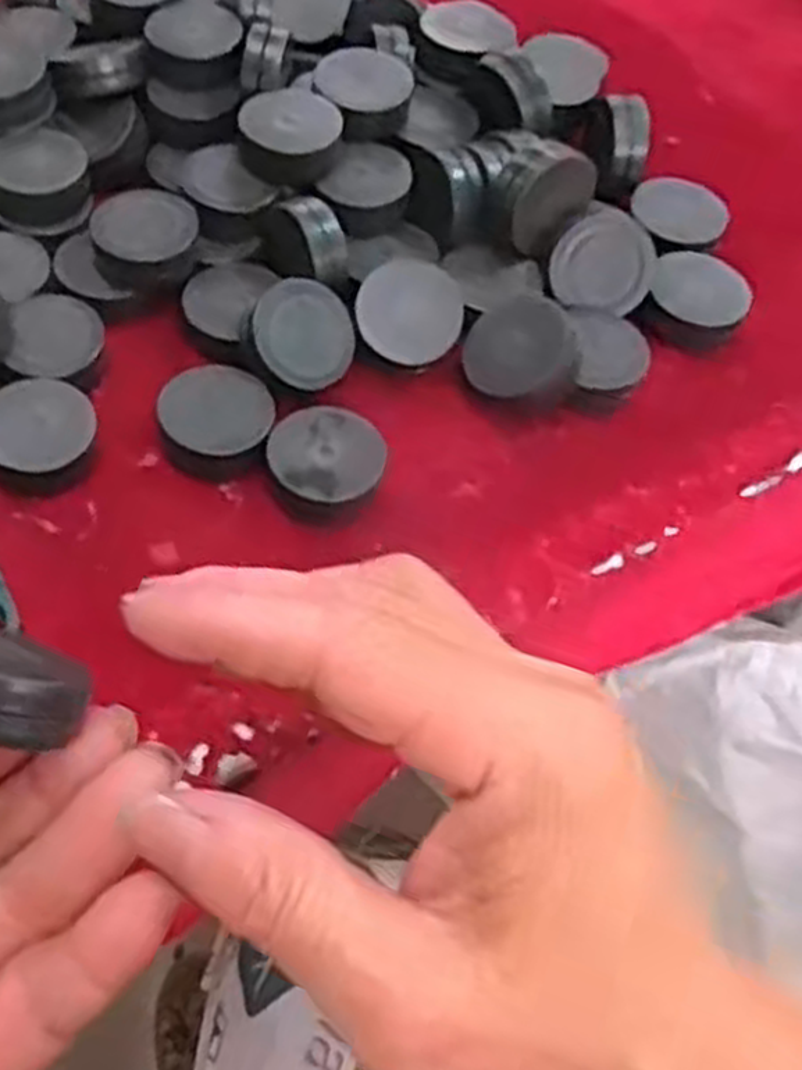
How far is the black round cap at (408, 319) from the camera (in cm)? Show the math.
Endpoints: (408, 257), (408, 368)
Actual span ≈ 3.3 cm
Apparent span = 368 − 257 = 111 px
Focal length ≈ 1090 px
Depth = focal length × actual span ÷ apparent span = 1090 × 3.3 ÷ 111 = 32.4 cm
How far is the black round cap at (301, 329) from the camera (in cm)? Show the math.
Endpoints: (301, 278), (301, 393)
Actual span ≈ 3.4 cm
Apparent span = 393 − 278 = 115 px
Depth = focal length × actual span ÷ apparent span = 1090 × 3.4 ÷ 115 = 32.2 cm
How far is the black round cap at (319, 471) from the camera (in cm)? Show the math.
Endpoints: (264, 460), (388, 460)
Actual span ≈ 3.5 cm
Apparent span = 388 − 264 = 124 px
Depth = focal length × actual span ÷ apparent span = 1090 × 3.5 ÷ 124 = 30.8 cm
